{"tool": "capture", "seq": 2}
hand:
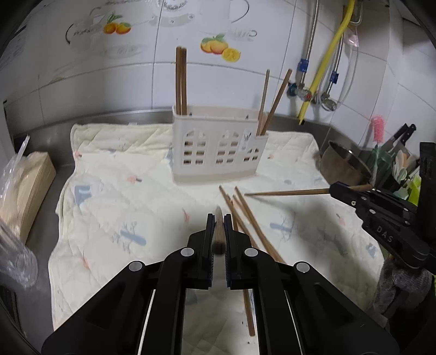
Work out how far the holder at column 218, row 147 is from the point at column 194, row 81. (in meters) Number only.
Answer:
0.18
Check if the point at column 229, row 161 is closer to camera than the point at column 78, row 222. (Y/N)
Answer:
N
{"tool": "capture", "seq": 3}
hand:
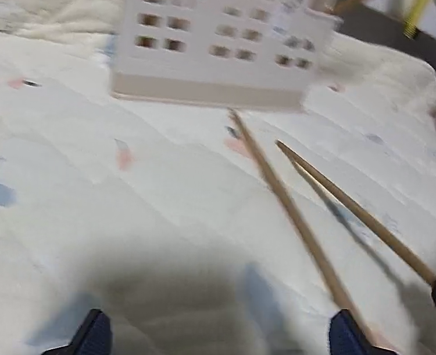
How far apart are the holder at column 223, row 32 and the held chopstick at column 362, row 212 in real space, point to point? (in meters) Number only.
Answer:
0.17
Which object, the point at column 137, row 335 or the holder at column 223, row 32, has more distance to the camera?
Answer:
holder at column 223, row 32
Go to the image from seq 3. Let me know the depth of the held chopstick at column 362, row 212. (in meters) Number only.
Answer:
0.24
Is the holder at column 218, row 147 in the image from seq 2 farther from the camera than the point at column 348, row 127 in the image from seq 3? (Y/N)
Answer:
N
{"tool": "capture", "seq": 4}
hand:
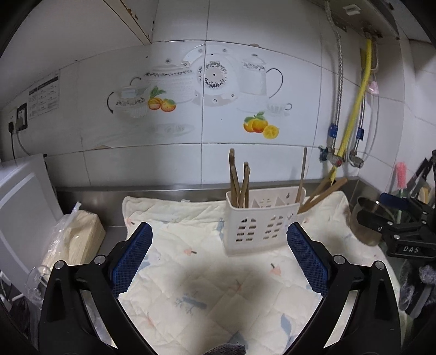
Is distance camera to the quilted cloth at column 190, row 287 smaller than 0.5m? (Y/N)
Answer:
Y
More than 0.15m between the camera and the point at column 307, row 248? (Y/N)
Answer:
N
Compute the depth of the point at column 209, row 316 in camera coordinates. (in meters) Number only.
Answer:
0.22
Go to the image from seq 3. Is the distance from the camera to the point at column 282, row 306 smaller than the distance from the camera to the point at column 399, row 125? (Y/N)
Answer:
Y
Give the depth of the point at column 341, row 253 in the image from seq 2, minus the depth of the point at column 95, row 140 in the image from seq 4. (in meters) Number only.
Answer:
-0.09
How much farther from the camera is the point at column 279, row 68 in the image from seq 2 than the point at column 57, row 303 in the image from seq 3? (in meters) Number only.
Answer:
0.22
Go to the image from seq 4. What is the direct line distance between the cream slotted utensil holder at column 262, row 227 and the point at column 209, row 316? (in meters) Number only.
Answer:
0.21
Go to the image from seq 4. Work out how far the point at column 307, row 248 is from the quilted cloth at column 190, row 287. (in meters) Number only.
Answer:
0.29
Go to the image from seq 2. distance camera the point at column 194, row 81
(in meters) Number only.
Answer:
0.34
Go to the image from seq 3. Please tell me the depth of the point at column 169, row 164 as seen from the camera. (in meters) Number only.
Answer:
0.24
